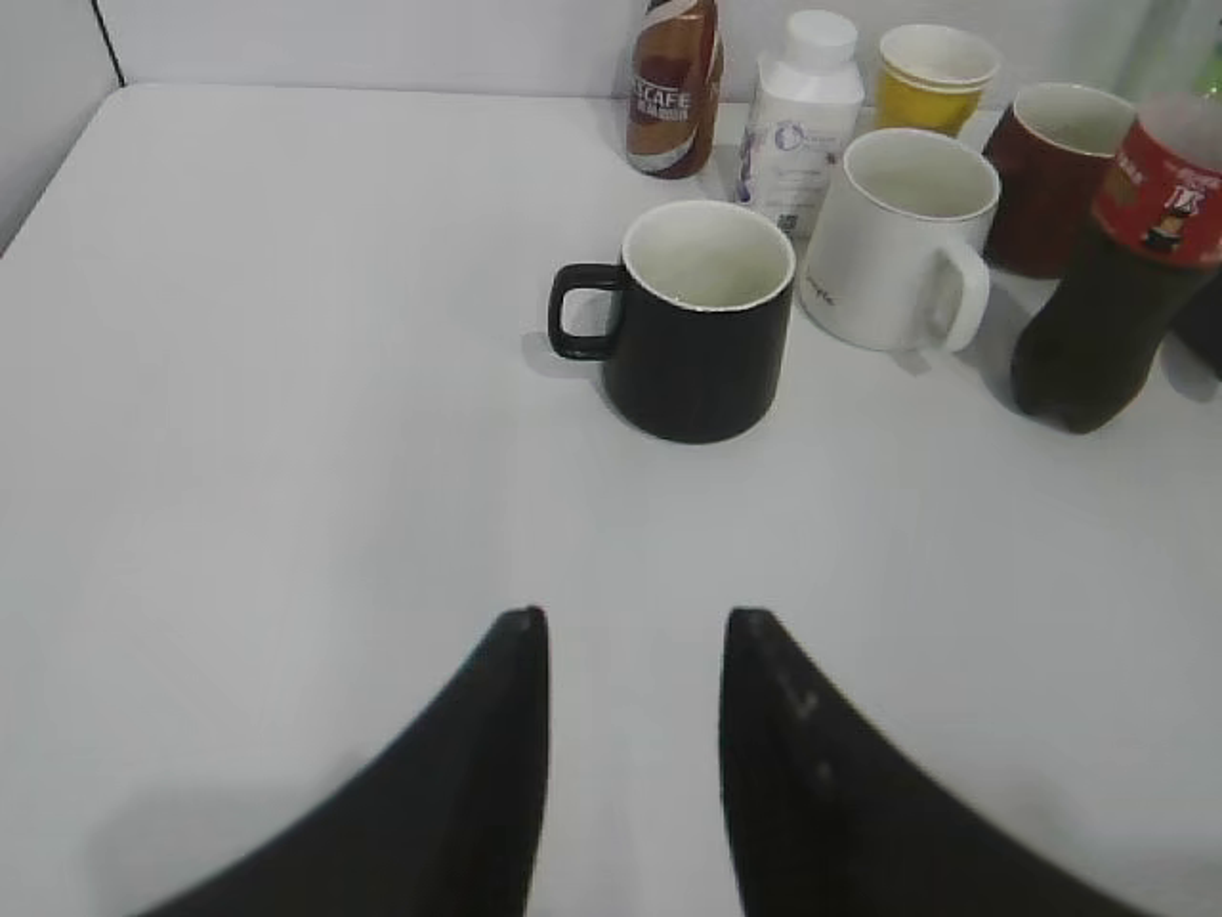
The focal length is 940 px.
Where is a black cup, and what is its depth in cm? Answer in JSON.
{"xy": [690, 352], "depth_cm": 41.2}
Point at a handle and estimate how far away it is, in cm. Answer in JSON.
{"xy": [965, 258], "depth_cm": 45.0}
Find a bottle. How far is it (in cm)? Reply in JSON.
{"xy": [676, 56], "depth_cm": 55.5}
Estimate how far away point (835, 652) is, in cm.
38.2
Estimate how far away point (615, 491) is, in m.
0.433
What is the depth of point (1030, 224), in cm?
53.9
